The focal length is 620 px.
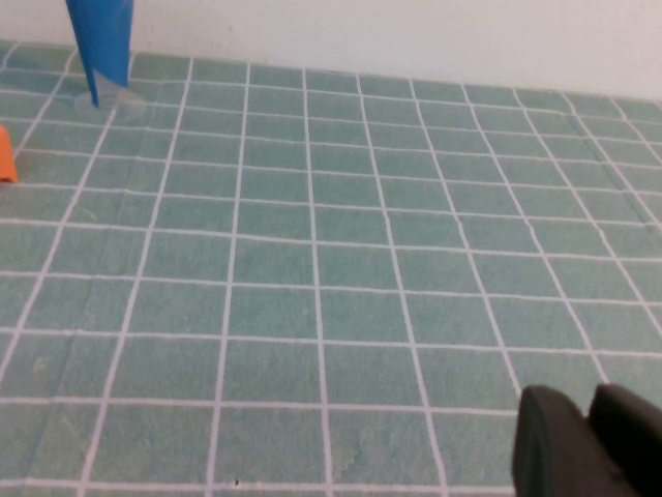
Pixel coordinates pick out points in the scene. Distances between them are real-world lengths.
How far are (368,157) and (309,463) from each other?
23.7 centimetres

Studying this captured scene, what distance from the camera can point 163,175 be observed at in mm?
387

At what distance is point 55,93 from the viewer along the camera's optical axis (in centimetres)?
43.9

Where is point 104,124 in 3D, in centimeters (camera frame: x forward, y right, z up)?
(42.0, -14.5, 8.8)

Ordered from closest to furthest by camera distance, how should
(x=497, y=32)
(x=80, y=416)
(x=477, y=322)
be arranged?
(x=80, y=416)
(x=477, y=322)
(x=497, y=32)

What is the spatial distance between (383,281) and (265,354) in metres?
0.084

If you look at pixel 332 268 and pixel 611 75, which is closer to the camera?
pixel 332 268

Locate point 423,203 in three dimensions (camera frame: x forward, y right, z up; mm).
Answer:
(402, 65, 34)

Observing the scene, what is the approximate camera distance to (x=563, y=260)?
37.7cm

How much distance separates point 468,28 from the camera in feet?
1.661

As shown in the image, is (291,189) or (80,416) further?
(291,189)

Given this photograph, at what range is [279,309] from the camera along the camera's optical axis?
1.040 ft

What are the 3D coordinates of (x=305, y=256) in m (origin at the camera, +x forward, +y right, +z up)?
(0.349, -0.010, 0.000)

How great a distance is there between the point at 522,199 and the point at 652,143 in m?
0.160

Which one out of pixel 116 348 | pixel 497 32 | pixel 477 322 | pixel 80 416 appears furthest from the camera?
pixel 497 32

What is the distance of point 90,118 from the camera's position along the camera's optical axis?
1.387ft

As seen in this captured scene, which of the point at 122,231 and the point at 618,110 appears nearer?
the point at 122,231

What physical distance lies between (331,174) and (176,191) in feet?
0.333

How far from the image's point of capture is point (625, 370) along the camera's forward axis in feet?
1.041

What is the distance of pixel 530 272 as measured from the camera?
365mm

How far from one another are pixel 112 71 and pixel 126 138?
47mm

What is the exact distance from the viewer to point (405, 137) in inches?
18.14

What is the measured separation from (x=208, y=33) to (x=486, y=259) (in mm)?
289
